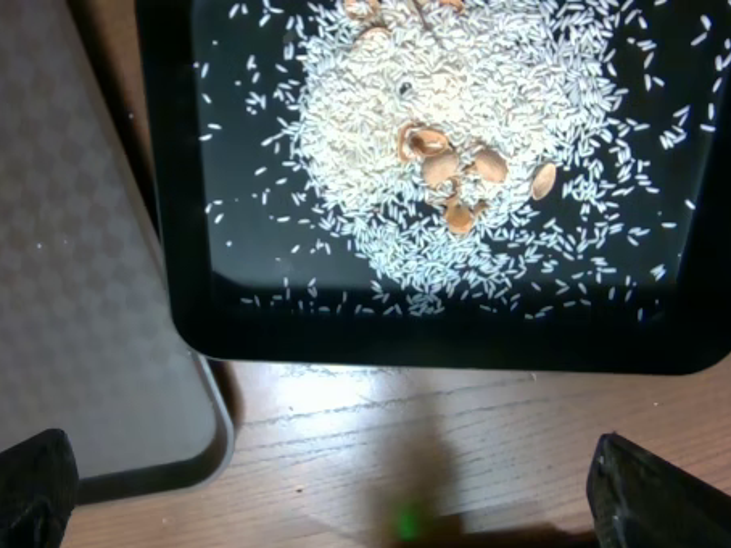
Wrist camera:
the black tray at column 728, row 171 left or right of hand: right
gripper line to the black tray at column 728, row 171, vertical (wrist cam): up 20 mm
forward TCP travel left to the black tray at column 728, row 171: 173 mm
